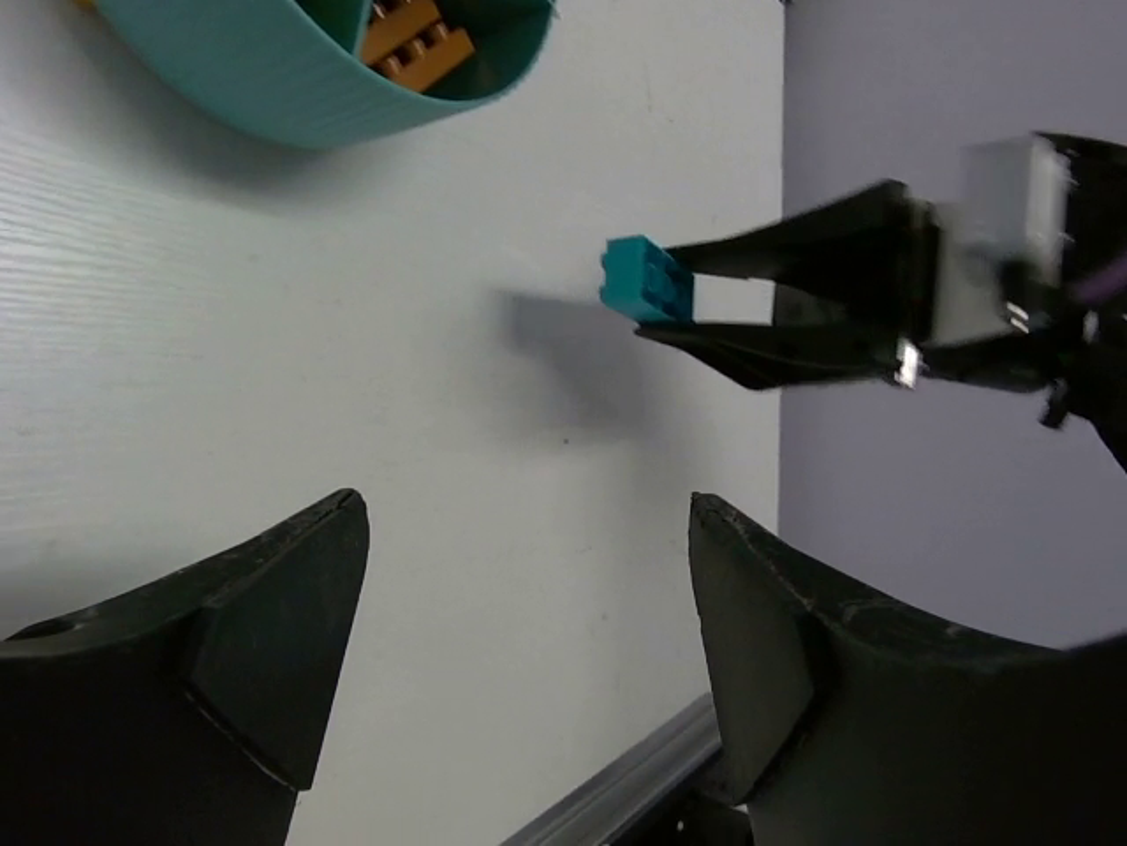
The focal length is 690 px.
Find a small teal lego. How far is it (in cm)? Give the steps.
Location: (647, 286)
Edges: (647, 238), (647, 321)
Span in the image = 321 − 238 = 83 px
True span ≈ 3.9 cm
Depth = focal length × true span ÷ span in the image = 690 × 3.9 ÷ 83 = 32.4 cm
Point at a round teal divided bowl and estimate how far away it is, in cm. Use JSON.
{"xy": [272, 66], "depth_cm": 19.4}
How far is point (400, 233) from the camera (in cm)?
32.1
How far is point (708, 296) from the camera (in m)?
0.583
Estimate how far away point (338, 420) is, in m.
0.298
